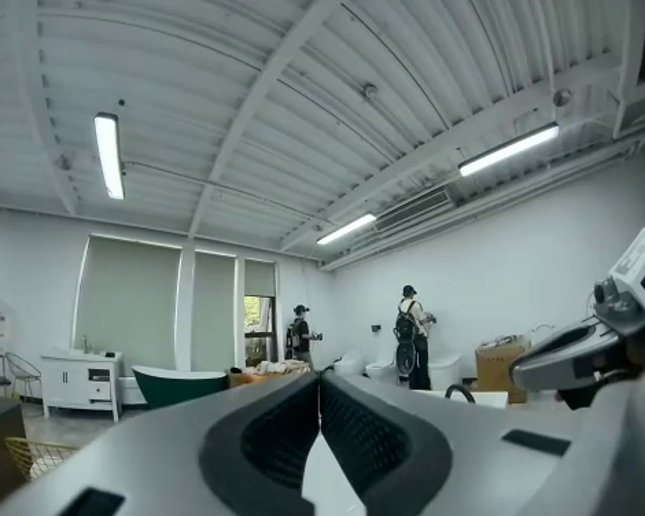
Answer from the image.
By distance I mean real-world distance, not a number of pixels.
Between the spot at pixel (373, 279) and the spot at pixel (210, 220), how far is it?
310 cm

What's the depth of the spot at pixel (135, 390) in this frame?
184 cm

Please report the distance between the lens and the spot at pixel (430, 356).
290 cm

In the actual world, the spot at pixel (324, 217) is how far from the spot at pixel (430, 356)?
273 cm

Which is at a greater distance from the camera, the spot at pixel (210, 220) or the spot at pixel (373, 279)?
the spot at pixel (373, 279)

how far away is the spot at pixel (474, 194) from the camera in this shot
281 cm

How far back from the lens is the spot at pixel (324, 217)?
298 cm

